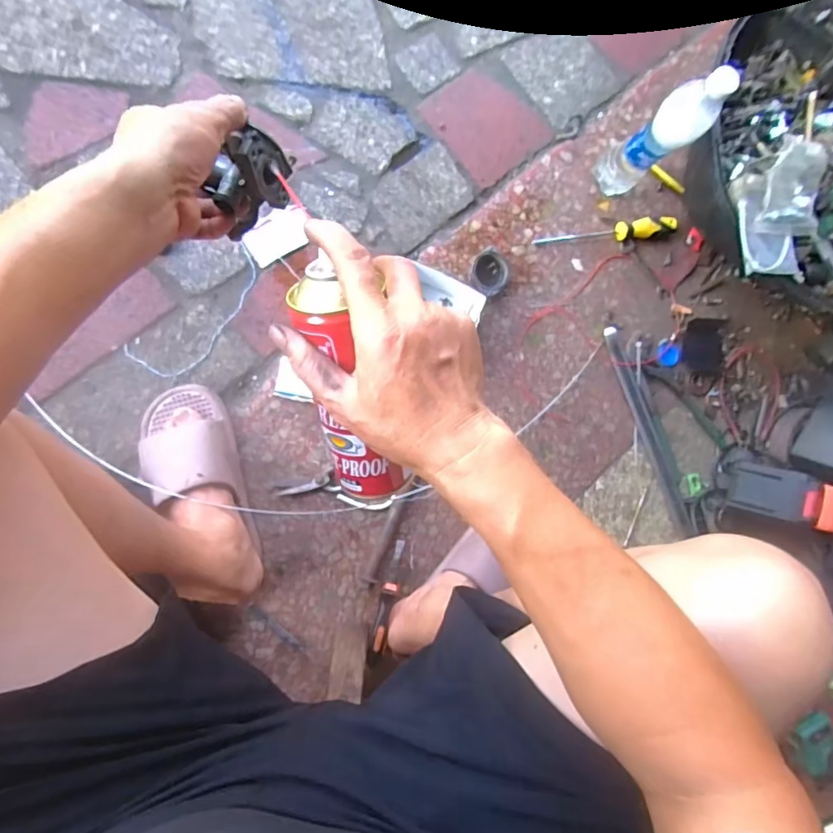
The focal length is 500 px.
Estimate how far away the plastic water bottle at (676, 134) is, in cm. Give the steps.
Edge pixels: (602, 193), (735, 68)
True size across the view ≈ 24.3 cm
Size in the image = √((735 - 602)² + (193 - 68)²) = 183 px
Depth = focal length · true size / size in the image = 500 · 24.3 / 183 = 66.4 cm
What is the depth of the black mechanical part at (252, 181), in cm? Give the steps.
Edge pixels: (205, 196), (278, 145)
True size across the view ≈ 7.0 cm
Size in the image = √((278 - 205)² + (196 - 145)²) = 89 px
Depth = focal length · true size / size in the image = 500 · 7.0 / 89 = 39.3 cm
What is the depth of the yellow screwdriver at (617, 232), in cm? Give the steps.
Edge pixels: (533, 240), (678, 225)
True size across the view ≈ 22.4 cm
Size in the image = √((678 - 533)² + (240 - 225)²) = 146 px
Depth = focal length · true size / size in the image = 500 · 22.4 / 146 = 76.7 cm
